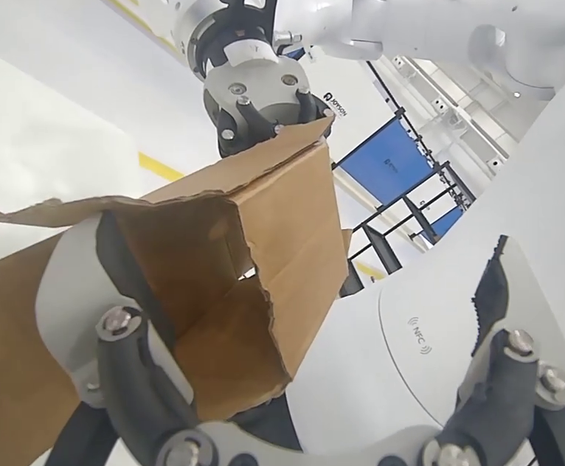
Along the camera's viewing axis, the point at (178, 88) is 94.8 in out.
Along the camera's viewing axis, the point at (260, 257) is 4.8 in out.
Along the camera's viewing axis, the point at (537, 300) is 3.4 in out.
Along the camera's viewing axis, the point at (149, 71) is 87.3 in out.
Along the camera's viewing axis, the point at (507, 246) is 4.1 in out.
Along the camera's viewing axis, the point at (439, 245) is 15.5 in out.
